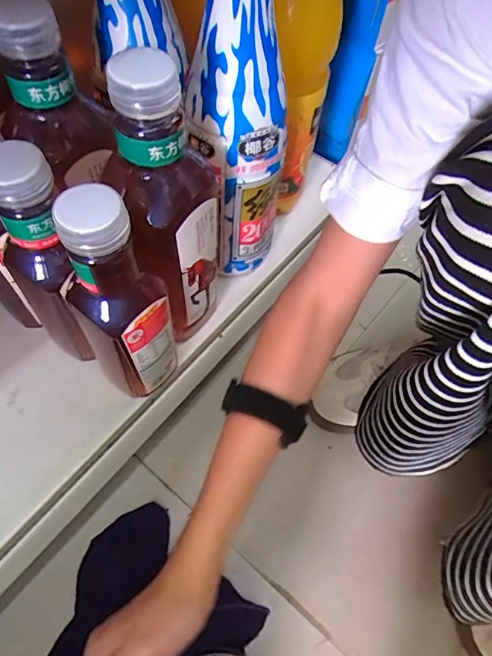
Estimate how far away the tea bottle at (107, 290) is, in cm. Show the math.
Edges: (66, 191), (161, 386)
True size ≈ 16.2 cm
Apparent size = √((161 - 66)² + (386 - 191)²) = 217 px
Focal length ≈ 450 px
Distance from the camera = focal length × true size / apparent size = 450 × 16.2 / 217 = 33.6 cm
